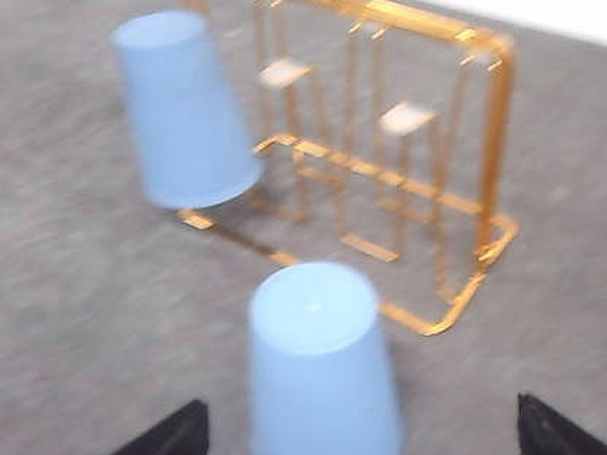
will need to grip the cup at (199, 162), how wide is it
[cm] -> The cup at (199, 162): about 6.6 cm.
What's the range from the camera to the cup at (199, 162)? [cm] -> I'd estimate 42.6 cm.
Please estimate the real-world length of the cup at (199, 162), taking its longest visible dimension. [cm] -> It comes to about 12.2 cm.
